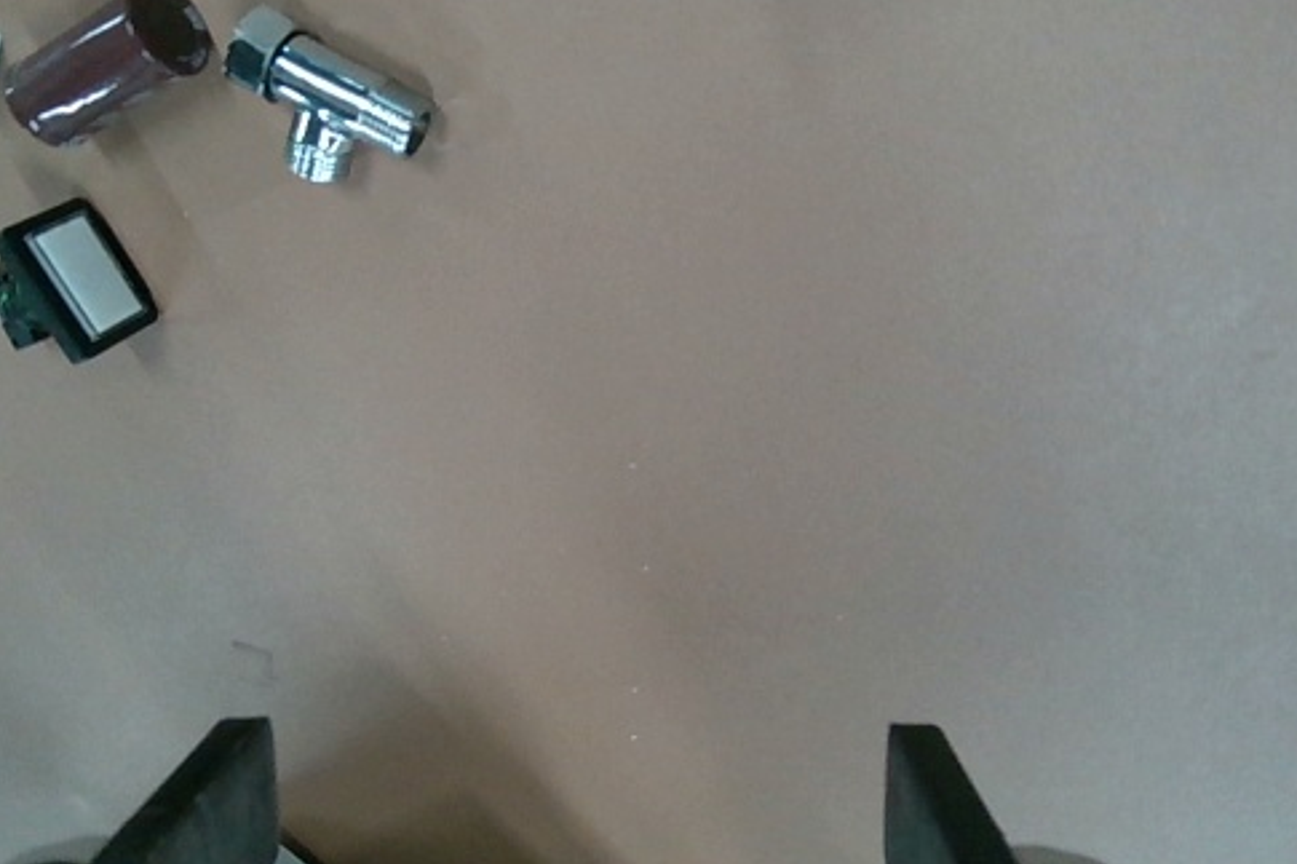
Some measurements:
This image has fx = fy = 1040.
<question>In a horizontally flipped copy of this photo, which side would the dark cylinder near (110,62) be on compared with the chrome fitting, left or right?</question>
<answer>right</answer>
<question>The dark cylinder near (110,62) is not as close as the chrome fitting to which side edge of the photo, left or right?</question>
<answer>right</answer>
